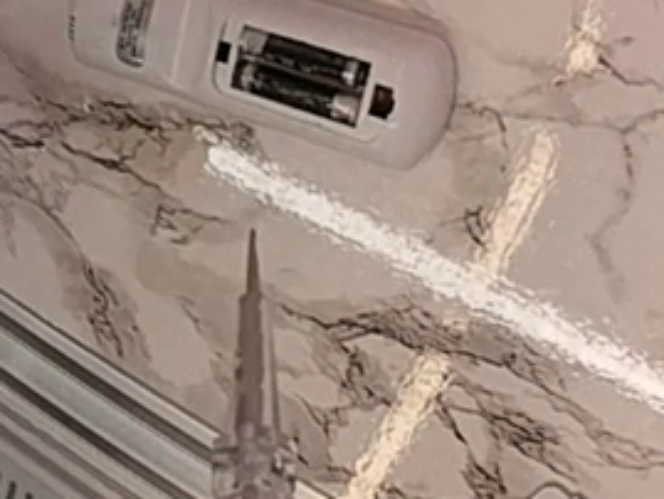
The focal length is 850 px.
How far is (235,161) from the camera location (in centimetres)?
30.8

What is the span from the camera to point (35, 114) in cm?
33.3

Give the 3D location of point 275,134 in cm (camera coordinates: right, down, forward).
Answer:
(-2.0, -4.1, 29.9)

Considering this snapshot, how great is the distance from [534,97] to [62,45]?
182mm

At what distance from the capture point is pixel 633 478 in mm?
290

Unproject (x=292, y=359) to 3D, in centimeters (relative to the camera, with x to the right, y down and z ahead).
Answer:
(-1.5, 4.2, 32.3)

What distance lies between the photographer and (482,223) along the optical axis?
283 millimetres

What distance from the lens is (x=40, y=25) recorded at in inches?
12.59

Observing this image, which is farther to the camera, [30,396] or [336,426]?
[30,396]

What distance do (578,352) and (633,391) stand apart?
0.024 metres

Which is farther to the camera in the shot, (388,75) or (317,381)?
(317,381)

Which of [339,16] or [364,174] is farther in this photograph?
[364,174]

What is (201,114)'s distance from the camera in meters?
0.306

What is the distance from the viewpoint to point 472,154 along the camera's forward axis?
277mm

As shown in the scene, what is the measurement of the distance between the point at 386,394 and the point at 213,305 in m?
0.075

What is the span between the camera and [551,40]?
0.257 m

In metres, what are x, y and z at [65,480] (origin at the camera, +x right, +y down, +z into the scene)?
(-0.125, 0.112, 0.384)

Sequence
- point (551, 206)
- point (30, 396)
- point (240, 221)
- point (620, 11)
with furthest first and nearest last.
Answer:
point (30, 396)
point (240, 221)
point (551, 206)
point (620, 11)

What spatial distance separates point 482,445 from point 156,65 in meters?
0.180

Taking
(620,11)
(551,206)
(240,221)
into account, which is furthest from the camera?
(240,221)

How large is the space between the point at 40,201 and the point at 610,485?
25.4cm

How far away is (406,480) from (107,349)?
0.137 metres

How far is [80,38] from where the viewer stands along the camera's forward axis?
0.292 meters
